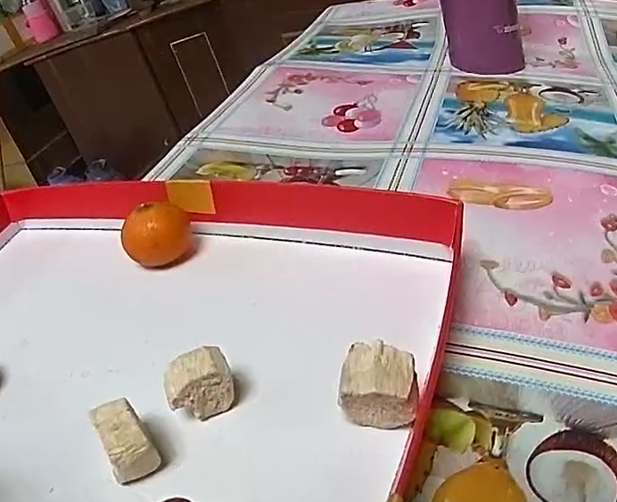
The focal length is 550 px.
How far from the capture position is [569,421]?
0.519ft

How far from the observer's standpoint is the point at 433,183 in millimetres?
285

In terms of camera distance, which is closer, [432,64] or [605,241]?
[605,241]

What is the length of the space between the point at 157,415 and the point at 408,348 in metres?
0.091

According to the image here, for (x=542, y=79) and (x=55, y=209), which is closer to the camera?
(x=55, y=209)

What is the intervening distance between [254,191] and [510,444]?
0.487 feet

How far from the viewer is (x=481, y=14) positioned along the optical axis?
0.387 metres

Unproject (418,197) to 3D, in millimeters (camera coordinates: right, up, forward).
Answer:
(44, 22, 215)

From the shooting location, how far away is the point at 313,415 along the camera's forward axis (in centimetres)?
17.0

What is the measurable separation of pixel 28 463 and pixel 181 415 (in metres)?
0.059

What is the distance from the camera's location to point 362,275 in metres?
0.223

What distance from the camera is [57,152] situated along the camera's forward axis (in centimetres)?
205.0

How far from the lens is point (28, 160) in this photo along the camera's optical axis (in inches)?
76.00

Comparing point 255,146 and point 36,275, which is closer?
point 36,275

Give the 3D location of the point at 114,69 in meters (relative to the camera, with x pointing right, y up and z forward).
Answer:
(-0.506, 0.539, 1.443)

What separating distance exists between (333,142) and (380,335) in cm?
18.3

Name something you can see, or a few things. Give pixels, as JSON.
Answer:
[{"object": "tray", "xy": [416, 373]}]

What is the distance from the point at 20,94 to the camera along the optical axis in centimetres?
185.5
